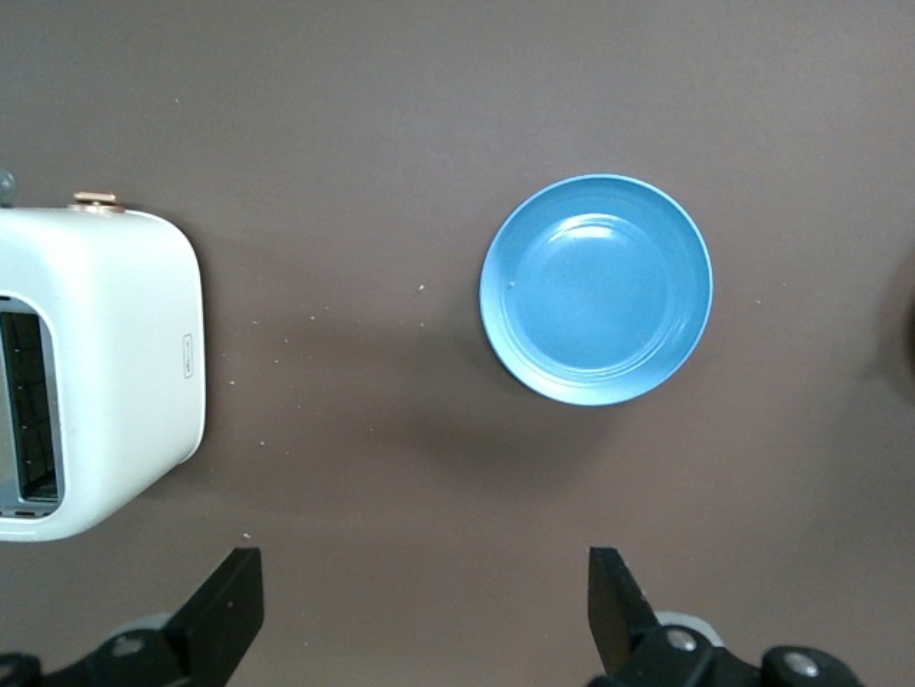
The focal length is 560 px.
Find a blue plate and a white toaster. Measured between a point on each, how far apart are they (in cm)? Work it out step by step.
Blue plate: at (596, 286), depth ≈ 48.8 cm
White toaster: at (100, 359), depth ≈ 35.7 cm
Gap across the image ≈ 35.9 cm
Depth gap = 48.8 − 35.7 = 13.1 cm
Straight-line distance = √(gap across the image² + depth gap²) = √(35.9² + 13.1²) = 38.2 cm
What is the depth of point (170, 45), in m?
0.455
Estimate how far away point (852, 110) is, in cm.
46.2
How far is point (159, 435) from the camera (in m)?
0.433
